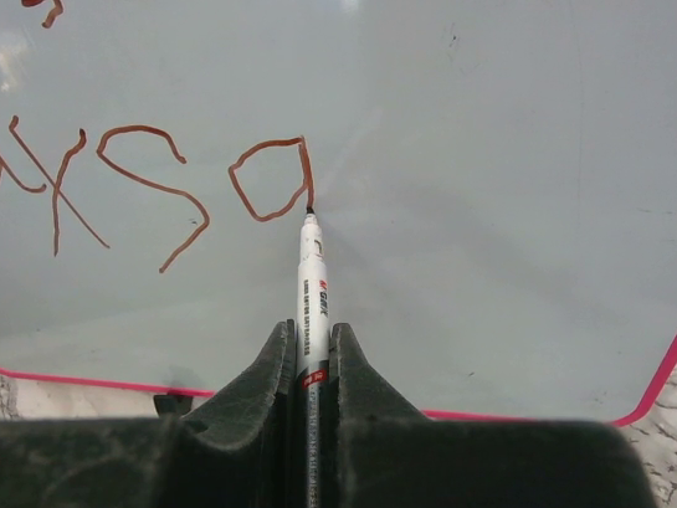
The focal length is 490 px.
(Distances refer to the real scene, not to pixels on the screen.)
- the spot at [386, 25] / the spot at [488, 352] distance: 14.8 centimeters
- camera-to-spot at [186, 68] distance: 16.2 centimeters
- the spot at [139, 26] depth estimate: 15.5 centimeters
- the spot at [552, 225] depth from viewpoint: 17.4 centimeters
